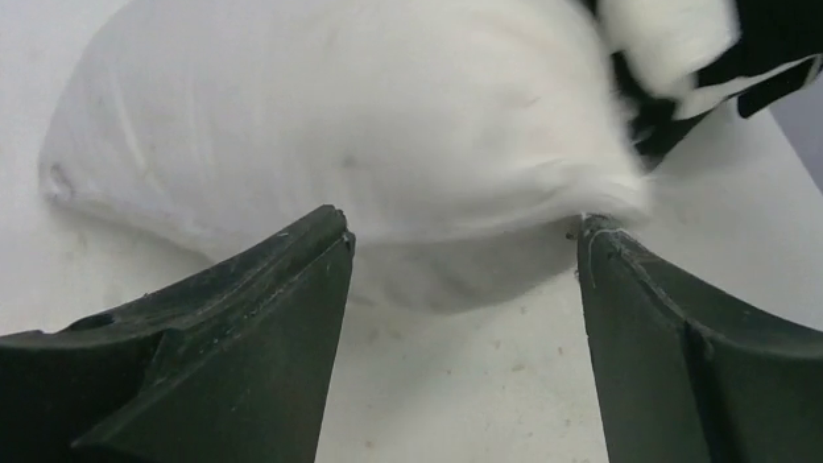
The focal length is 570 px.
how far away is the white pillow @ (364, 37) from the camera in this shot
[centimetres] Leave out the unit.
=> 19.6
lateral offset of the white pillow from the gripper fingers, in centimetres?
=> 3.5 left
